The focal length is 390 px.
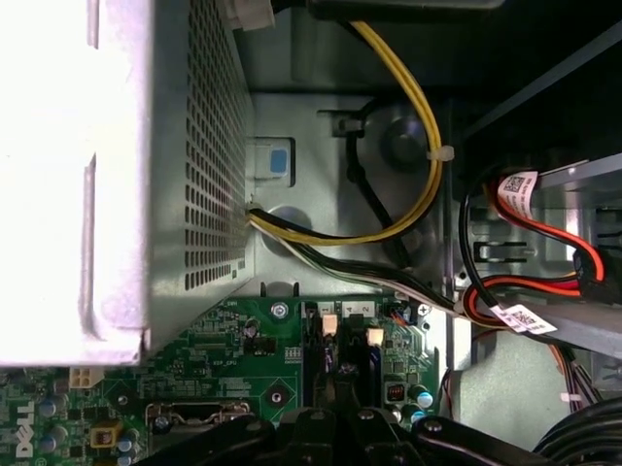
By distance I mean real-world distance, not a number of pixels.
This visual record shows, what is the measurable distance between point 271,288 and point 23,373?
127mm

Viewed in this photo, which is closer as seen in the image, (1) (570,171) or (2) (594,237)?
(1) (570,171)

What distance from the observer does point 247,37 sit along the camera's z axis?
147 millimetres

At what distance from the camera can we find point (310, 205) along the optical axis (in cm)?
20.7

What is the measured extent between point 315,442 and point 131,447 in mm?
146

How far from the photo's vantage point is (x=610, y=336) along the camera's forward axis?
0.333 feet

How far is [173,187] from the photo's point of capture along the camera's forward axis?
0.06 m

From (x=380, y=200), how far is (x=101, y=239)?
0.563 feet

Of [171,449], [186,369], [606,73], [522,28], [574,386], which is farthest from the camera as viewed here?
[186,369]

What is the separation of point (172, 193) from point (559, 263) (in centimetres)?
21.4

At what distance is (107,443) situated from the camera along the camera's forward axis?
181 mm

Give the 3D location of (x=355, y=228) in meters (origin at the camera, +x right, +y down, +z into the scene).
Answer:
(0.024, -0.005, 0.207)

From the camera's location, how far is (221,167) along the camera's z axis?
109 mm

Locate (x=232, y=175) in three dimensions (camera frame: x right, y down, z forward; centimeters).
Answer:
(-2.6, -2.1, 13.0)

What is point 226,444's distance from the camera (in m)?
0.08

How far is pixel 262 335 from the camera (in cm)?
19.3

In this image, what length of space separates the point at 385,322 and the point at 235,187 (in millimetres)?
106

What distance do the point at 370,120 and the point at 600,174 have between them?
118 millimetres

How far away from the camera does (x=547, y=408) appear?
0.21 meters

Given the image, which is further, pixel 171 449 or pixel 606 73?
pixel 606 73

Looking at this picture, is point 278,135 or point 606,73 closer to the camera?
point 606,73

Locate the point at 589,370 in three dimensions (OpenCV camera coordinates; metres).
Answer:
(0.117, 0.056, 0.160)

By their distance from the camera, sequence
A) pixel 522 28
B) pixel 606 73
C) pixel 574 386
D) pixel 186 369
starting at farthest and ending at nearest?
pixel 186 369, pixel 574 386, pixel 522 28, pixel 606 73
